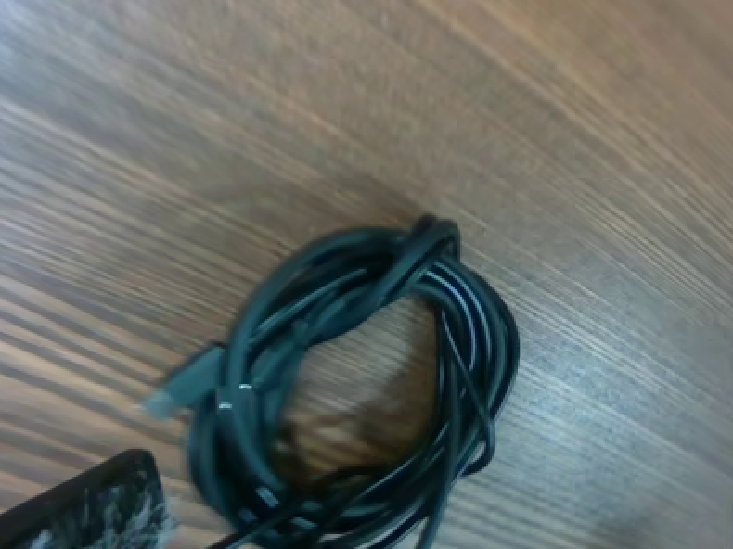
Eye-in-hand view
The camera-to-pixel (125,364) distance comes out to 171 millimetres.
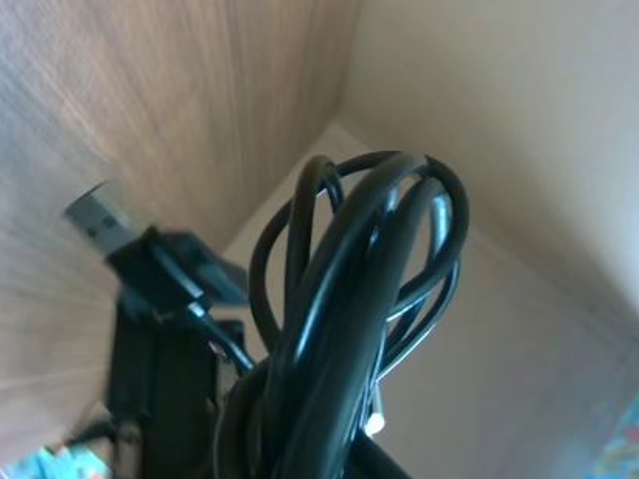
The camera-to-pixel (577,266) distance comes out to 927 millimetres.
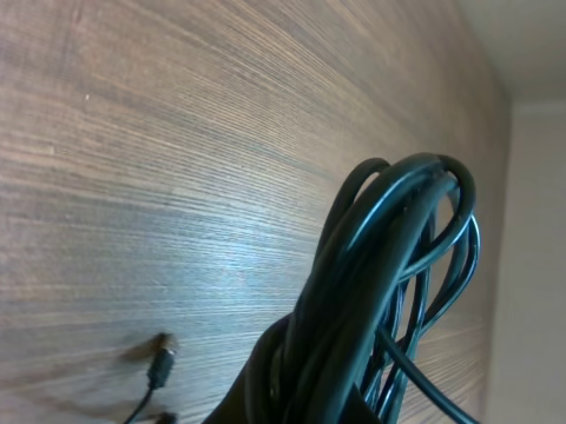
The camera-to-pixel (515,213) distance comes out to 830 millimetres.
